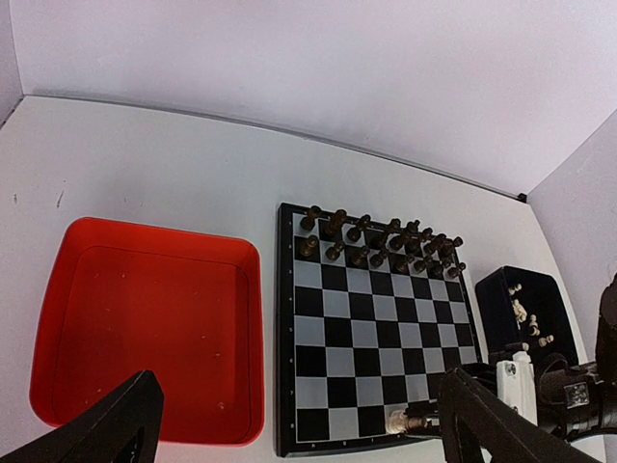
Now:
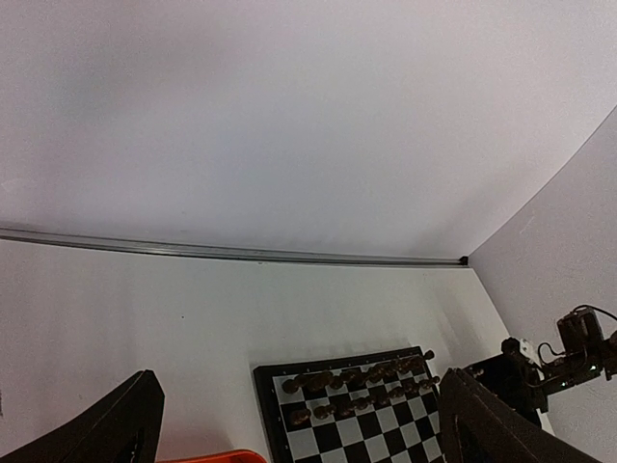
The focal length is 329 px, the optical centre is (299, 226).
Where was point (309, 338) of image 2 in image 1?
[339, 199]
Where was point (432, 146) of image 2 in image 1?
[461, 43]
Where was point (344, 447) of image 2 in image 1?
[349, 292]
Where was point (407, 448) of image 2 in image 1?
[419, 321]
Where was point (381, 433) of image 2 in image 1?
[392, 296]
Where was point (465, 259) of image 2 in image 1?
[523, 196]
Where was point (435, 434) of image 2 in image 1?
[454, 323]
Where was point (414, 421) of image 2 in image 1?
[432, 300]
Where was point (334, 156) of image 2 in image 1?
[366, 42]
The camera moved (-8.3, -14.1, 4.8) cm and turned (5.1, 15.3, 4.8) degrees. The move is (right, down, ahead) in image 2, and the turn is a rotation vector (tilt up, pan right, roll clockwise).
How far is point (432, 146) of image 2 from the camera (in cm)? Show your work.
In image 1: (461, 43)
Lens distortion: too large to triangulate
Depth by eye ≈ 43.4 cm
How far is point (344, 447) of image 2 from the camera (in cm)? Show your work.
In image 1: (349, 292)
Lens distortion: too large to triangulate
Depth by eye ≈ 30.9 cm
